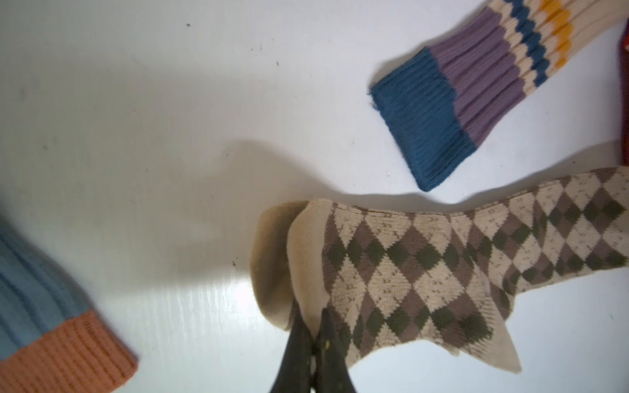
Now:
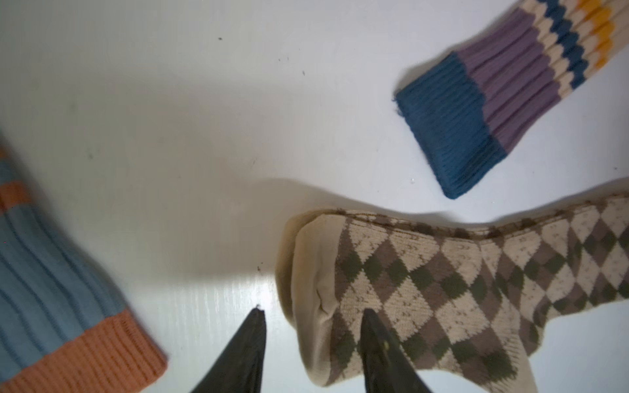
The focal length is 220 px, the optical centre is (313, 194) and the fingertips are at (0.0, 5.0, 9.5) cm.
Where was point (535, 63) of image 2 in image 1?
[502, 60]
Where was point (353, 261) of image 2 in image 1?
[339, 247]
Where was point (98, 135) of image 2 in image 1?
[52, 125]
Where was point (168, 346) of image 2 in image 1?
[138, 347]
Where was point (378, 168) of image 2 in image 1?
[354, 160]
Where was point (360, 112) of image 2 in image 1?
[335, 104]
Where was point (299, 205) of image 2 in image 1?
[273, 197]
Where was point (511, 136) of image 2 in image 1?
[480, 131]
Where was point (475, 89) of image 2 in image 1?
[446, 84]
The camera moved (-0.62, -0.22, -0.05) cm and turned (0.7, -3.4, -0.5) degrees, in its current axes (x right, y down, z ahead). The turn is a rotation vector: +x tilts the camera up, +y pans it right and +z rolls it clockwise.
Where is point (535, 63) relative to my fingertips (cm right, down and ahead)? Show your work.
Match in image 1: (502, 60)
Lens distortion: small
Corrected for the turn = (502, 60) rotated by (-0.7, 3.4, 0.5) degrees = (526, 58)
Parallax in x = 526 - 535 = -9 px, too small to triangulate
Depth by eye ≈ 13.5 cm
Right of the camera ≈ 13.7 cm
Down from the camera ≈ -7.6 cm
Offset = (right, down, depth) - fingertips = (13.7, -7.6, 13.5) - (0.0, 5.0, 9.5) = (13.7, -12.6, 4.0) cm
Is that point where the fingertips would close? no
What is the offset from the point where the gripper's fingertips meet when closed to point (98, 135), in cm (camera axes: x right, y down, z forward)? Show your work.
Match in image 1: (52, 125)
Lens distortion: small
Corrected for the turn = (52, 125) rotated by (-0.7, 3.4, 0.5) degrees = (83, 130)
Parallax in x = 83 - 98 = -15 px
Pixels from centre = 83 - 313 = -230 px
Depth = (focal length · move right - pixels from centre · move ahead) / parallax = (220 · (-0.62) - (-230) · (-0.05)) / (-15) = (-136.4 - 11.5) / (-15) = -147.9 / (-15) = 9.9 cm
Right of the camera ≈ -9.7 cm
Down from the camera ≈ -2.5 cm
Offset = (right, down, depth) - fingertips = (-9.7, -2.5, 9.9) - (0.0, 5.0, 9.5) = (-9.7, -7.5, 0.4) cm
Is that point where the fingertips would close? no
